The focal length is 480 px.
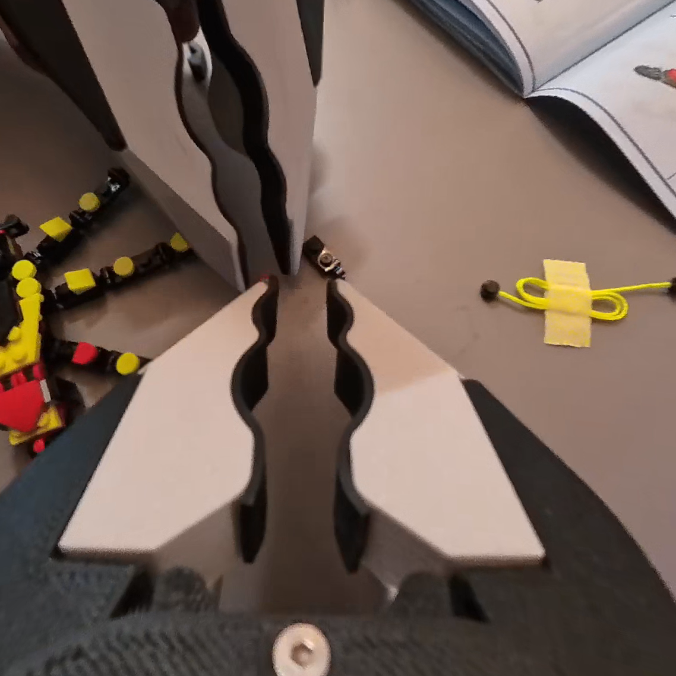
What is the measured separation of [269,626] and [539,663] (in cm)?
2.8

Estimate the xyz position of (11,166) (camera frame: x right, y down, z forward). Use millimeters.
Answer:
(-150, -78, 205)

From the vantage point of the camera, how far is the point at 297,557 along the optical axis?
15.8 centimetres

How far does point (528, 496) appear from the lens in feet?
0.243

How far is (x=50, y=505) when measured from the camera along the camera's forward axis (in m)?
0.067

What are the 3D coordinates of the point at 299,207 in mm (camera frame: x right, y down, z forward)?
(-15, -46, 166)

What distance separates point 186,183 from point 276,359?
0.231 feet

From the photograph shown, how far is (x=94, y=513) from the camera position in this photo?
0.218 feet

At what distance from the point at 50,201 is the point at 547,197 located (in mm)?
211

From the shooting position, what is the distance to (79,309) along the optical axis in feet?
0.606

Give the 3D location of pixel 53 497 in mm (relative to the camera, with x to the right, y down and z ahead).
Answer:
(-42, 23, 68)

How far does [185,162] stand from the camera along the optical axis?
0.140m

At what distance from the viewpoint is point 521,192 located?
0.202 meters

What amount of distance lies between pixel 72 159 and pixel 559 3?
225 millimetres

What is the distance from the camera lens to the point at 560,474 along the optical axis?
0.078m

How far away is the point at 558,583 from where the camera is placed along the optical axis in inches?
2.51

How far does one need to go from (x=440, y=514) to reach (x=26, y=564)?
56mm
